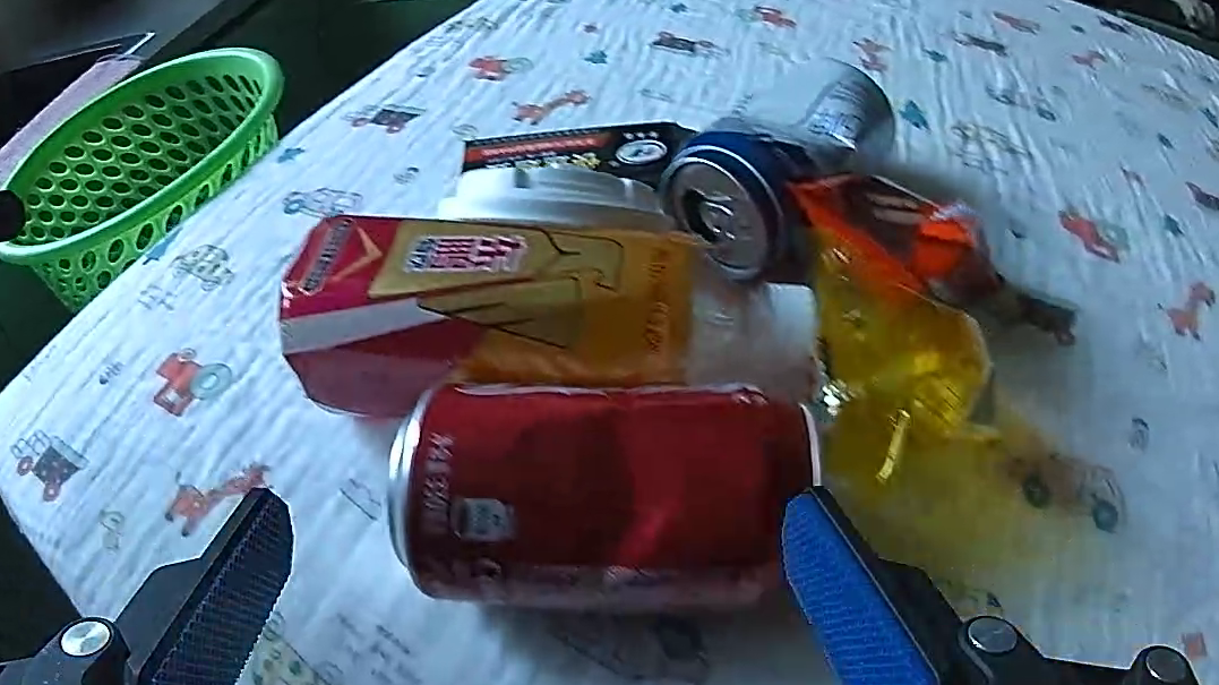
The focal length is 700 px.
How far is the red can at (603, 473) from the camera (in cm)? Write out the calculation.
Actual size ~ 5.8 cm
Endpoints: (603, 608), (604, 389)
Size in the image = sqrt((604 - 603)**2 + (608 - 389)**2) = 219 px
Distance = focal length * actual size / size in the image = 700 * 5.8 / 219 = 18.5 cm
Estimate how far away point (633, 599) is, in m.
0.168
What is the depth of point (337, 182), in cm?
38.8
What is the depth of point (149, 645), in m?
0.070
